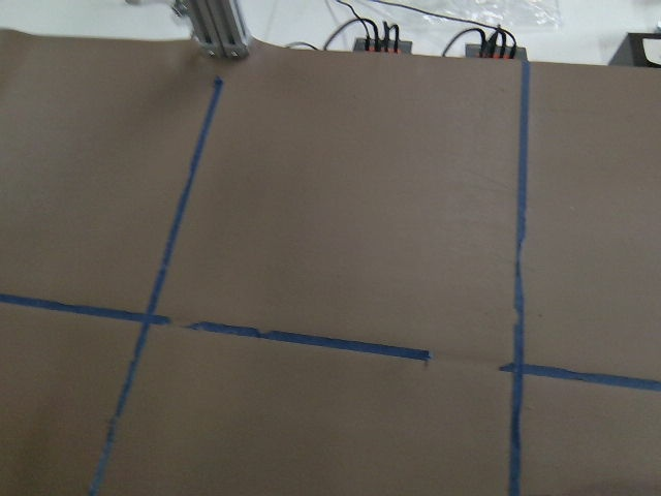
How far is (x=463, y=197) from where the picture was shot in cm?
55.3

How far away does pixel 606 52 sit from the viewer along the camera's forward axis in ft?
2.417

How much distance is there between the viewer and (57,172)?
61.2 centimetres

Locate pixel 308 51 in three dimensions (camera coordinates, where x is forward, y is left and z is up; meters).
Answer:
(0.656, 0.032, 0.268)

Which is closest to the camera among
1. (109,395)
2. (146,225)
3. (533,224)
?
(109,395)

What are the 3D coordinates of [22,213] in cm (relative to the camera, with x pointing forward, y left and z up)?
(59.1, 38.4, 4.1)

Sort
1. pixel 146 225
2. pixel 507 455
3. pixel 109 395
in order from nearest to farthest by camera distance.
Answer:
pixel 507 455 → pixel 109 395 → pixel 146 225

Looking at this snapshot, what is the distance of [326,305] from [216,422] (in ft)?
0.531

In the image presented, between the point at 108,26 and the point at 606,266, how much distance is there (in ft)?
2.861

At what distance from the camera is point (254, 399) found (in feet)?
1.590

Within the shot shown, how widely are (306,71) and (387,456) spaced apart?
0.482m

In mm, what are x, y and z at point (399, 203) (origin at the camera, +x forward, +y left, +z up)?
(557, -79, 51)

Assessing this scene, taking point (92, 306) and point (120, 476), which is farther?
point (92, 306)

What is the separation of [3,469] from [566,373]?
0.569m

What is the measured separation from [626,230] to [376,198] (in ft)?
0.906

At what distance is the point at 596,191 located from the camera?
54.4 cm

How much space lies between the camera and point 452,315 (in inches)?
19.76

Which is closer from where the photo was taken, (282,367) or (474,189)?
(282,367)

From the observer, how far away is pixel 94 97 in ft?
2.152

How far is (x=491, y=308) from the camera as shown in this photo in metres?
0.502

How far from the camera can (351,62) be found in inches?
25.31

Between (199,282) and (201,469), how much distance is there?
7.58 inches
